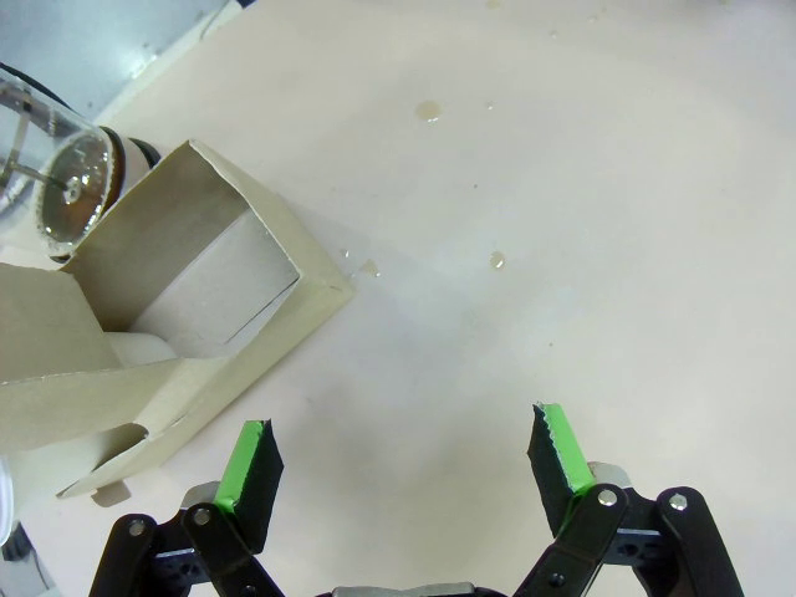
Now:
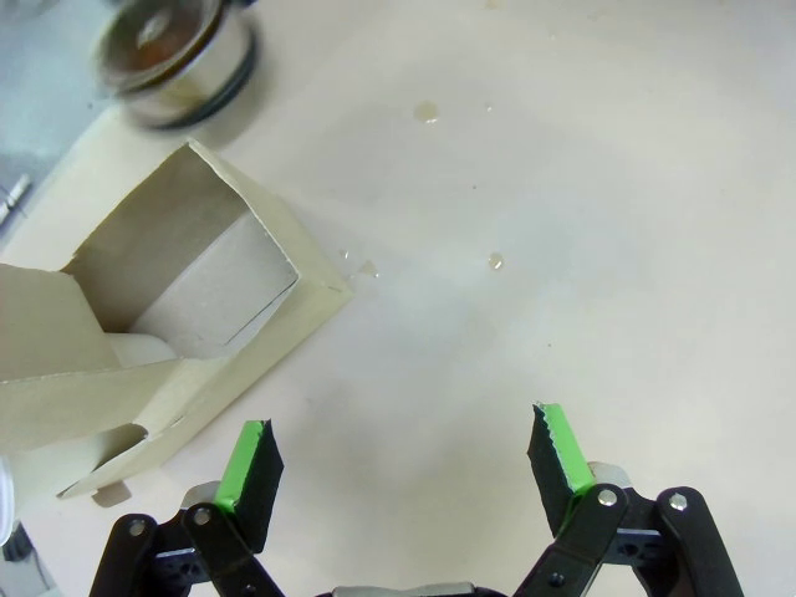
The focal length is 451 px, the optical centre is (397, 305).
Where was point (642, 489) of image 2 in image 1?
[642, 489]
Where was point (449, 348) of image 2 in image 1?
[450, 348]
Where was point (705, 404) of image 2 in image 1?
[706, 404]
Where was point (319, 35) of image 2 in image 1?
[319, 34]
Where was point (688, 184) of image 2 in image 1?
[689, 184]
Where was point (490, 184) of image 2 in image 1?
[491, 183]
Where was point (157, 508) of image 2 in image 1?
[156, 508]
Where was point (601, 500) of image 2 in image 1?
on the gripper
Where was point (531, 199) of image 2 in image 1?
[532, 198]
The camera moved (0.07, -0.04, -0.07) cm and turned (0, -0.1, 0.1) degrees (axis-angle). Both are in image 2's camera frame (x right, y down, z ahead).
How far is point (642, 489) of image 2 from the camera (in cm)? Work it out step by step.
In image 1: (642, 489)
Lens distortion: too large to triangulate
Depth by eye ≈ 21.7 cm
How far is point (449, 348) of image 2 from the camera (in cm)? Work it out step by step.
In image 1: (450, 348)
Lens distortion: small
Without the rotation = (450, 348) rotated by (0, 0.1, -0.1) degrees = (451, 348)
Disparity in x = 451 − 449 = 2 px, too small to triangulate
Depth by eye ≈ 23.8 cm
